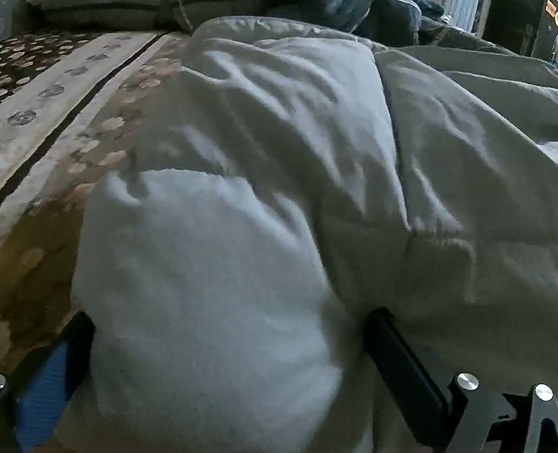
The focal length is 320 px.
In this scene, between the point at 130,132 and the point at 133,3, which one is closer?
the point at 130,132

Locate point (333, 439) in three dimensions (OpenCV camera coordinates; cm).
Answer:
(2.0, 6.8, 8.8)

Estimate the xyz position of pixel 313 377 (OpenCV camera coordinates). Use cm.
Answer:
(1.2, 4.8, 9.5)

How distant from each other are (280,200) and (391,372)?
69 millimetres

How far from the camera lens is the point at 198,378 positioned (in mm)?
82

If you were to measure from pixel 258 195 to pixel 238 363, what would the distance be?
0.056 metres

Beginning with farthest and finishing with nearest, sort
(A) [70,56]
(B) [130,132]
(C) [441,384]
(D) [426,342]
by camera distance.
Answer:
(A) [70,56] → (B) [130,132] → (D) [426,342] → (C) [441,384]

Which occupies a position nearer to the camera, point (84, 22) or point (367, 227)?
point (367, 227)

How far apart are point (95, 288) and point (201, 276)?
3.6cm

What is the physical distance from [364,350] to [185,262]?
7.1 centimetres

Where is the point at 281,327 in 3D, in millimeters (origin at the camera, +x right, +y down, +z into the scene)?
(1, 31, 96)

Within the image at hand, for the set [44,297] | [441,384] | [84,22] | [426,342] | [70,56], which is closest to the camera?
[441,384]

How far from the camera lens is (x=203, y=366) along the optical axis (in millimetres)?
83

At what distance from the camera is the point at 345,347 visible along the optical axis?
10.6 centimetres

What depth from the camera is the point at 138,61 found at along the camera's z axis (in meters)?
0.537

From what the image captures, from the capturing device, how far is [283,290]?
3.97 inches

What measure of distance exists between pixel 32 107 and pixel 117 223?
1.386 ft

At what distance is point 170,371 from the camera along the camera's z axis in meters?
0.081

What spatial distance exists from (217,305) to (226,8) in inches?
40.22

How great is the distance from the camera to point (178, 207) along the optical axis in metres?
0.099

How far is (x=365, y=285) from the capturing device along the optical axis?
0.113 meters

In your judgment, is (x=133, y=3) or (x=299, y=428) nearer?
(x=299, y=428)

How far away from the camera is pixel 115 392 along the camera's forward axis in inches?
3.12
